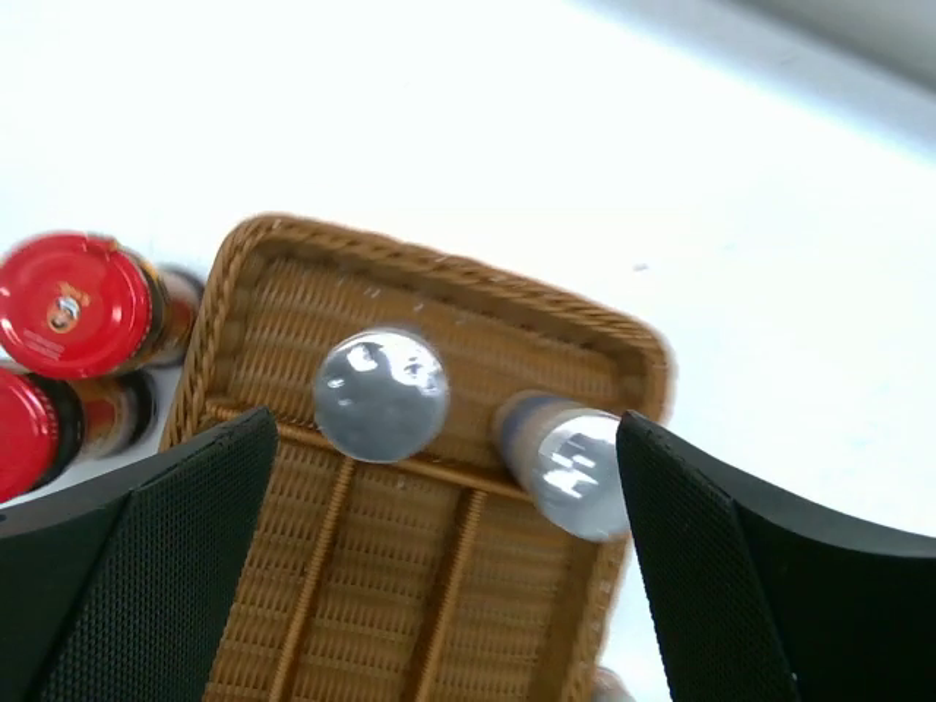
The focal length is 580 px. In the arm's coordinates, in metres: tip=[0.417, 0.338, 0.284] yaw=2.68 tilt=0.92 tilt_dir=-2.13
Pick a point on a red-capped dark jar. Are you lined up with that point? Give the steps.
Red-capped dark jar: at (60, 423)
Going straight down, the gripper lands at: (423, 403)
Offset right in the picture: about -0.166 m
Offset up in the picture: about -0.011 m
Picture right, in the arm's axes = (cos(yaw), sin(yaw)) = (cos(2.68), sin(2.68)) = (-0.895, 0.445)
Picture up, in the arm's axes = (-sin(yaw), cos(yaw)) = (-0.445, -0.895)
Move = offset right * picture right + offset up * picture up = -0.166 * (-0.895, 0.445) + (-0.011) * (-0.445, -0.895) = (0.153, -0.064) m
Target = tip + move = (0.417, 0.338) + (0.153, -0.064) = (0.570, 0.274) m
Distance to move = sqrt(0.153^2 + (-0.064)^2) = 0.166 m
Lined up (within 0.02 m)? 0.166 >= 0.02, so no
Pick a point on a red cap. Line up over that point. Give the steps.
Red cap: at (76, 303)
Going straight down, the gripper lands at: (423, 403)
Offset right in the picture: about -0.153 m
Offset up in the picture: about 0.042 m
Picture right, in the arm's axes = (cos(yaw), sin(yaw)) = (cos(2.68), sin(2.68)) = (-0.895, 0.445)
Picture up, in the arm's axes = (-sin(yaw), cos(yaw)) = (-0.445, -0.895)
Move = offset right * picture right + offset up * picture up = -0.153 * (-0.895, 0.445) + 0.042 * (-0.445, -0.895) = (0.118, -0.106) m
Target = tip + move = (0.417, 0.338) + (0.118, -0.106) = (0.535, 0.232) m
Distance to move = sqrt(0.118^2 + (-0.106)^2) = 0.159 m
Lined up before moving (within 0.02 m)? 0.159 >= 0.02, so no
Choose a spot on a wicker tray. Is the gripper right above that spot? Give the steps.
Wicker tray: at (414, 578)
Going straight down, the gripper lands at: (423, 403)
Offset right in the picture: about 0.003 m
Offset up in the picture: about -0.132 m
Picture right, in the arm's axes = (cos(yaw), sin(yaw)) = (cos(2.68), sin(2.68)) = (-0.895, 0.445)
Picture up, in the arm's axes = (-sin(yaw), cos(yaw)) = (-0.445, -0.895)
Move = offset right * picture right + offset up * picture up = 0.003 * (-0.895, 0.445) + (-0.132) * (-0.445, -0.895) = (0.056, 0.119) m
Target = tip + move = (0.417, 0.338) + (0.056, 0.119) = (0.473, 0.457) m
Distance to move = sqrt(0.056^2 + 0.119^2) = 0.132 m
Lined up (within 0.02 m)? 0.132 >= 0.02, so no
